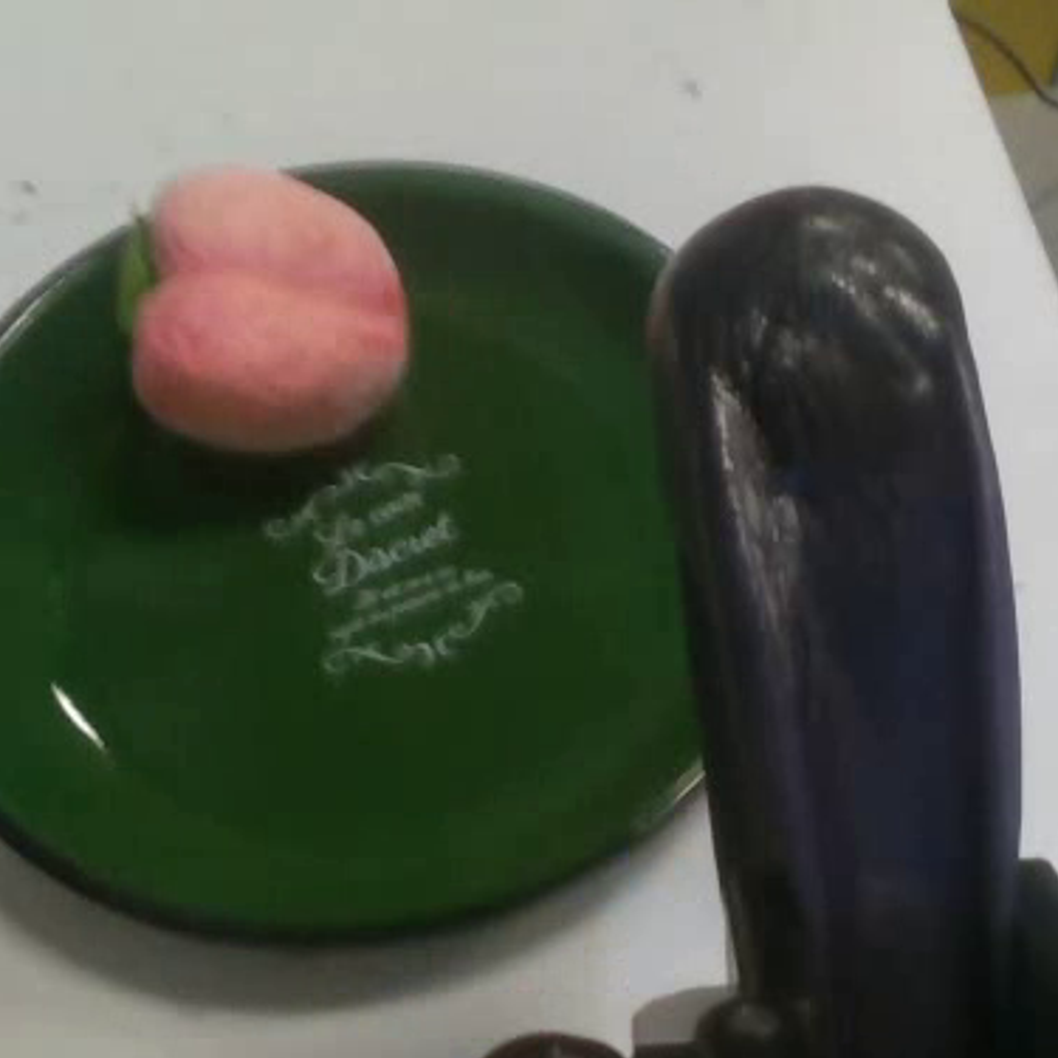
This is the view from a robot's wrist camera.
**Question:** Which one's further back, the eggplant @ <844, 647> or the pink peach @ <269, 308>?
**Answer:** pink peach

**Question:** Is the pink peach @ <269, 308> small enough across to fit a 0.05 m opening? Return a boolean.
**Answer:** false

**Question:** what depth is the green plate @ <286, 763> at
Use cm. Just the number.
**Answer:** 40.8

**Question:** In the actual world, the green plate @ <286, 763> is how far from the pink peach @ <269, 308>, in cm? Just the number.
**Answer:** 11.1

